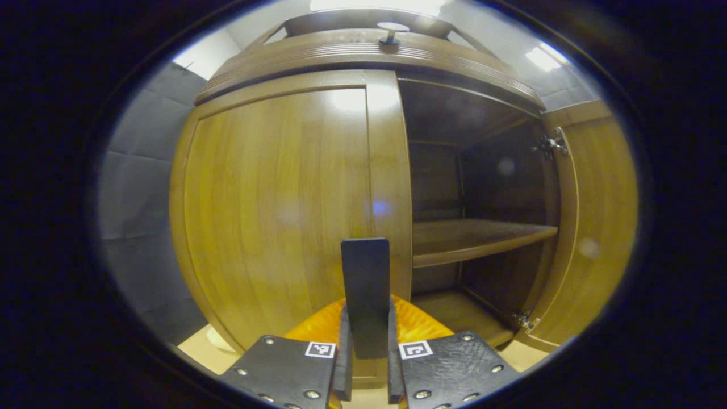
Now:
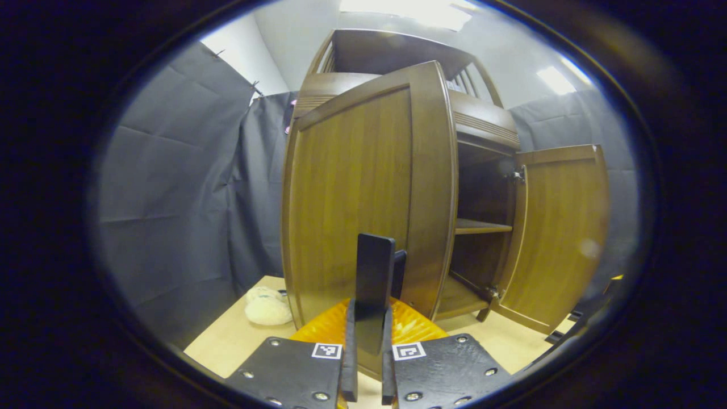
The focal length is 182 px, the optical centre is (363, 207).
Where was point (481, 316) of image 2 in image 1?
[501, 347]
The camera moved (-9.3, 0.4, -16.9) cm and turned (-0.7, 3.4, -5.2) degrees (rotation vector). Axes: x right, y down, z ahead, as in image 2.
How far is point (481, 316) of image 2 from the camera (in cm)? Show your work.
Match in image 1: (501, 347)
Lens distortion: too large to triangulate
Depth ~ 35.2 cm
